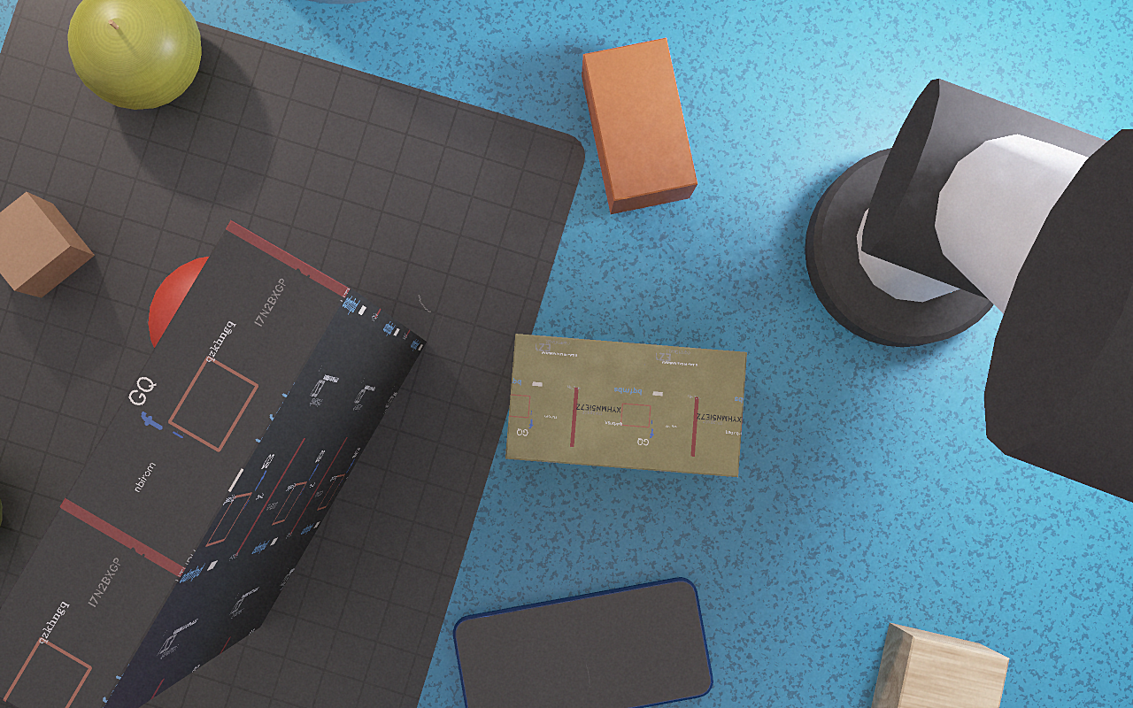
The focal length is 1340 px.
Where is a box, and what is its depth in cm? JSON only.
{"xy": [626, 405], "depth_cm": 72.0}
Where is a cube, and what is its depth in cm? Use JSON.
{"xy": [38, 246], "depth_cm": 76.4}
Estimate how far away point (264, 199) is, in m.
0.807
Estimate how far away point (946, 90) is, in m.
0.609
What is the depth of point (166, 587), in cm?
49.5
